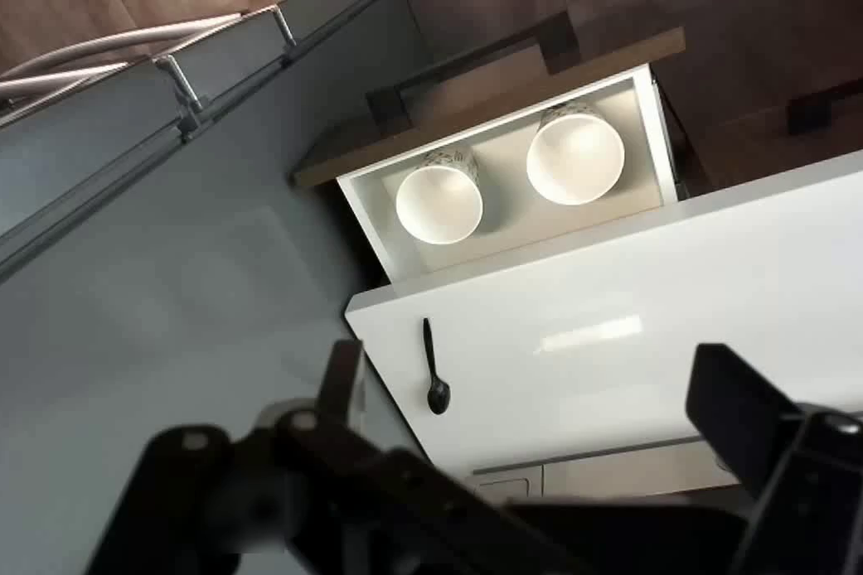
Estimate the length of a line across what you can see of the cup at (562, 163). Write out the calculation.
Physical size: about 8.8 cm
Edge pixels: (536, 190), (606, 121)
Apparent size = sqrt((606 - 536)^2 + (190 - 121)^2) = 98 px
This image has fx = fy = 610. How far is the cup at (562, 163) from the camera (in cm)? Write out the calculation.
Depth = focal length * physical size / apparent size = 610 * 8.8 / 98 = 54.8 cm
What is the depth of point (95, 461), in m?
0.369
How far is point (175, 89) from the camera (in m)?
0.524
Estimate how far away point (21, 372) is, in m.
0.343
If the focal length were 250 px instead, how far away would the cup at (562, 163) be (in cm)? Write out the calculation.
Depth = focal length * physical size / apparent size = 250 * 8.8 / 98 = 22.4 cm
